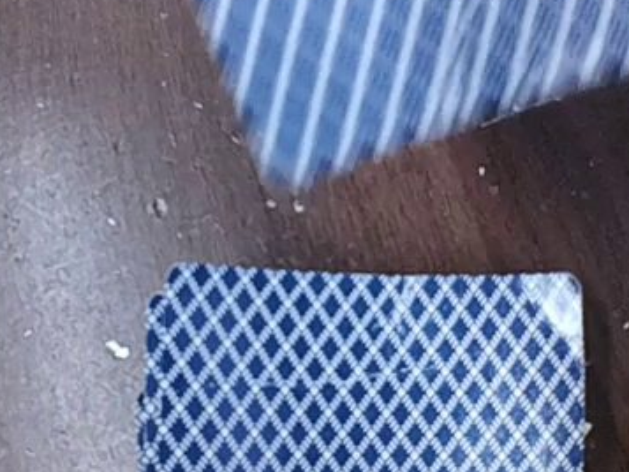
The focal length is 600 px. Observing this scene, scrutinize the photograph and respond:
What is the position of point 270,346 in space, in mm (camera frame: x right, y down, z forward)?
(-6, 15, 81)

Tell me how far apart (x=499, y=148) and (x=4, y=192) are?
0.326ft

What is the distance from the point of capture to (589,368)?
3.86 inches

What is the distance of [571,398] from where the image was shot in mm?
77

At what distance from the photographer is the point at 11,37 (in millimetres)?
121

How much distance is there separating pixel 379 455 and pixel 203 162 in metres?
0.063

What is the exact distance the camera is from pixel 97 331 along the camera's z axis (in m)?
0.106

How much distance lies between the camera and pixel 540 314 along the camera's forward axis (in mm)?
81

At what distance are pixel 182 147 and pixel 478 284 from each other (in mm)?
61

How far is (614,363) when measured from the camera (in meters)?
0.098

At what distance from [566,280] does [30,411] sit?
9.8cm

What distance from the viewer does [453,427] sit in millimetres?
77

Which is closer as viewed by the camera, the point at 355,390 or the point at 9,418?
the point at 355,390

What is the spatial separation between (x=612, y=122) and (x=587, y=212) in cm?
2.0

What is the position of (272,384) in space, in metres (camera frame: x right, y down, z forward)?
(-0.006, 0.020, 0.080)

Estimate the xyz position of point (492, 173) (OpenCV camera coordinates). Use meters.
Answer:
(0.033, -0.012, 0.107)

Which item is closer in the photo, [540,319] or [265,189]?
[540,319]

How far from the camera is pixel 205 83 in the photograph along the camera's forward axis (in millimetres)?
115

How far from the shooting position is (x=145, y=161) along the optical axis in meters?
0.112

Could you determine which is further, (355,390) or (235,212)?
(235,212)

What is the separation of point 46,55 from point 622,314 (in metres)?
0.129
